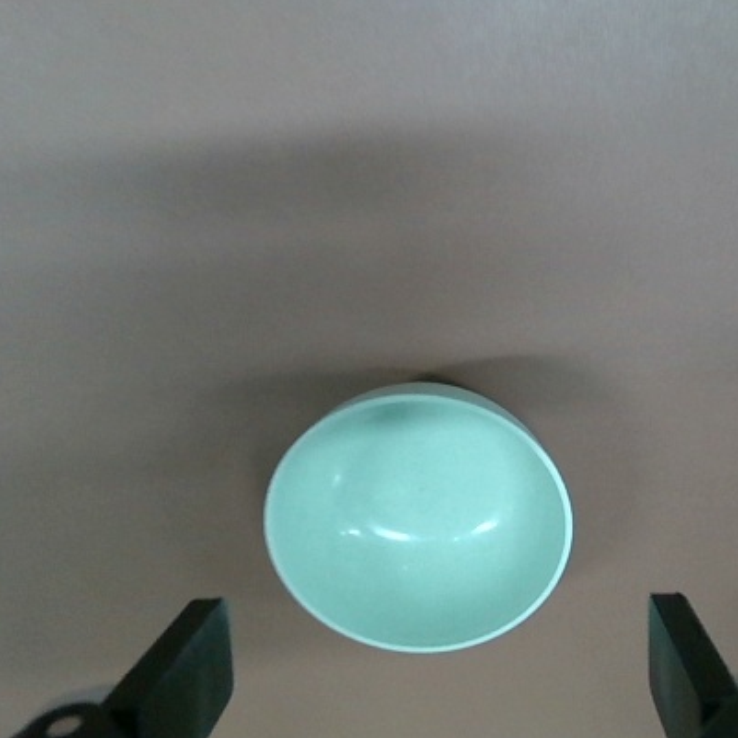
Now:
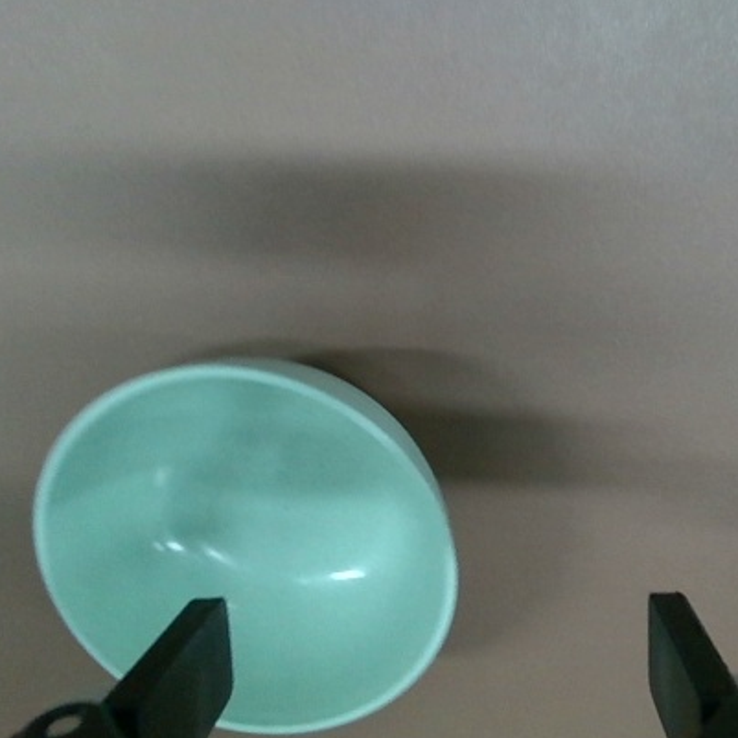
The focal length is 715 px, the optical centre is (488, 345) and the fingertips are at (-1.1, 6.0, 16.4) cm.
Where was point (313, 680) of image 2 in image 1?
[472, 608]
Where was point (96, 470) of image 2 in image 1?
[296, 487]
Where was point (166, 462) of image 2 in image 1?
[339, 469]
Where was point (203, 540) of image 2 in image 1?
[372, 523]
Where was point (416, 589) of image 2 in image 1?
[540, 529]
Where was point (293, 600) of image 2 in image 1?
[449, 556]
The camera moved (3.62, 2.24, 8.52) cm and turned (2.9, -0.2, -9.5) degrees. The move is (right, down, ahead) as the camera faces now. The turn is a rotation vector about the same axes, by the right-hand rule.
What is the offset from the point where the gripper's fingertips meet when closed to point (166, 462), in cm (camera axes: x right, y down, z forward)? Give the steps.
Same point in image 1: (339, 469)
Lens distortion: small
Without the rotation = (339, 469) rotated by (-2.9, 0.2, 9.5) degrees = (319, 480)
Shift in x = 319 - 166 = 153 px
Pixels from centre = 319 - 488 = -169 px
Depth = (focal length * move right - pixels from centre * move ahead) / shift = (715 * 3.62 - (-169) * 8.52) / 153 = (2588.3 - (-1439.88)) / 153 = 4028.18 / 153 = 26.3 cm
Right of the camera = (x - centre x) * depth / focal length = (166 - 488) * 26.3 / 715 = -11.8 cm
Down from the camera = (y - centre y) * depth / focal length = (462 - 345) * 26.3 / 715 = 4.3 cm
Offset = (right, down, depth) - fingertips = (-11.8, 4.3, 26.3) - (-1.1, 6.0, 16.4) = (-10.7, -1.7, 9.9) cm
Between the fingers? no
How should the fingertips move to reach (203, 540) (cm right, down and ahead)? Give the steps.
Same point in image 1: (372, 523)
Lens distortion: small
Without the rotation = (372, 523) rotated by (-2.9, 0.2, 9.5) degrees = (342, 540)
Shift in x = 342 - 203 = 139 px
Pixels from centre = 342 - 488 = -146 px
Depth = (focal length * move right - pixels from centre * move ahead) / shift = (715 * 3.62 - (-146) * 8.52) / 139 = (2588.3 - (-1243.92)) / 139 = 3832.22 / 139 = 27.6 cm
Right of the camera = (x - centre x) * depth / focal length = (203 - 488) * 27.6 / 715 = -11.0 cm
Down from the camera = (y - centre y) * depth / focal length = (540 - 345) * 27.6 / 715 = 7.5 cm
Offset = (right, down, depth) - fingertips = (-11.0, 7.5, 27.6) - (-1.1, 6.0, 16.4) = (-9.9, 1.5, 11.2) cm
Between the fingers? no
